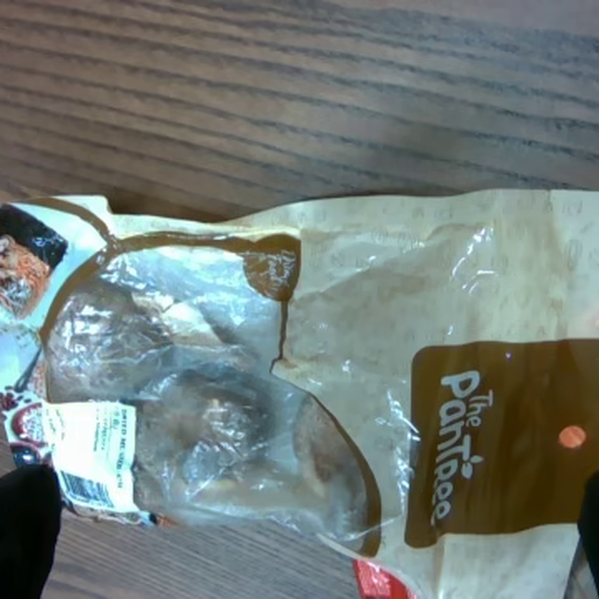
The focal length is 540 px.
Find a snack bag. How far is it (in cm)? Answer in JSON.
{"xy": [346, 348], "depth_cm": 16.5}
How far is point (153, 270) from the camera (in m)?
0.18
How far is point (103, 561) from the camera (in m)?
0.25
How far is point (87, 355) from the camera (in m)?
0.19
